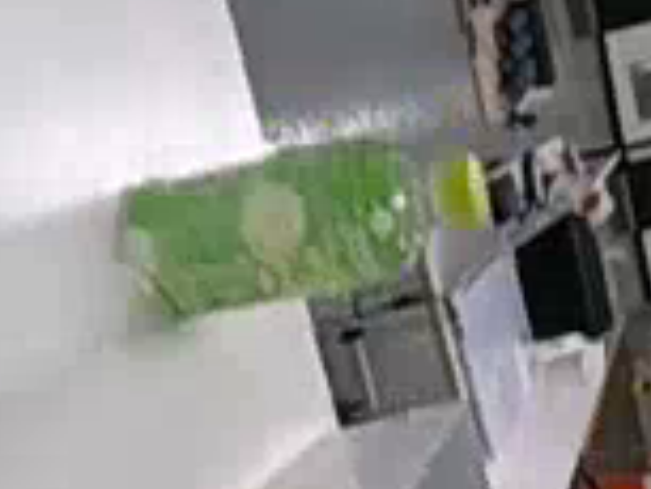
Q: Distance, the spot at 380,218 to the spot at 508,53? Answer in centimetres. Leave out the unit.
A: 496.4
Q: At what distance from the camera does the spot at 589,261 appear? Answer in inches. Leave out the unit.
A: 58.7
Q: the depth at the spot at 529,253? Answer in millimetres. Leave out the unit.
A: 1490
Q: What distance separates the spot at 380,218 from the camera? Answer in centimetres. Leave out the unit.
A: 37.0
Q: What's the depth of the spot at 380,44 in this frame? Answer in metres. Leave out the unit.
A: 3.572
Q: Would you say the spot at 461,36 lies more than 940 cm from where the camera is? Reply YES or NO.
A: NO
